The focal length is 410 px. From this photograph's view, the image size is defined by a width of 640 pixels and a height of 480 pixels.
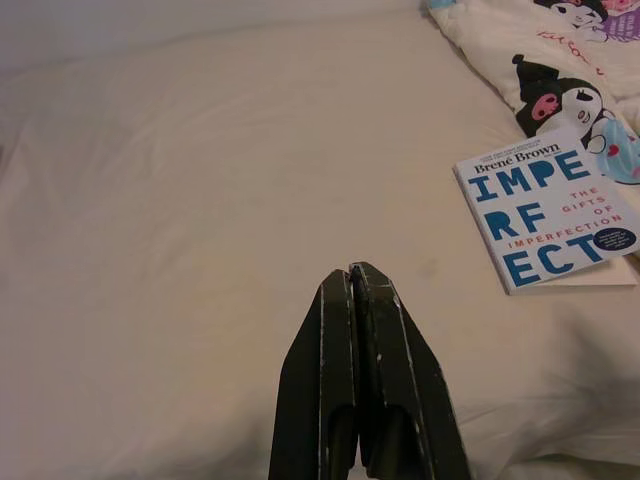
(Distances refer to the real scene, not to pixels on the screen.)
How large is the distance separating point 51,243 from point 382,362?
57.5 cm

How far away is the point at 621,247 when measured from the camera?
408 mm

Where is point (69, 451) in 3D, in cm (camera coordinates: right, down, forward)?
(-23.0, 19.0, 37.1)

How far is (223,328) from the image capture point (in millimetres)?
429

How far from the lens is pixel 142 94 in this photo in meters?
0.77

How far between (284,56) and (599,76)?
0.54m

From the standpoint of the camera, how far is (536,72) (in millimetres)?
623

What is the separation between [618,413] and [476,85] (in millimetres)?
527

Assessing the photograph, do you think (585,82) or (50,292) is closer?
(50,292)

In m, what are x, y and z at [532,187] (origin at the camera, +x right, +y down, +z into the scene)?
(0.249, -0.064, 0.489)

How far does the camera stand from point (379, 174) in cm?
55.9

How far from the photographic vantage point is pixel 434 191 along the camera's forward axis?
53.1cm

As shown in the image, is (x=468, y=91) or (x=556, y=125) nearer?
(x=556, y=125)

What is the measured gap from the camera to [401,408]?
0.211 feet

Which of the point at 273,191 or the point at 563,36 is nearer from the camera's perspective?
the point at 273,191

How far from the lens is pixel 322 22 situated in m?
0.87
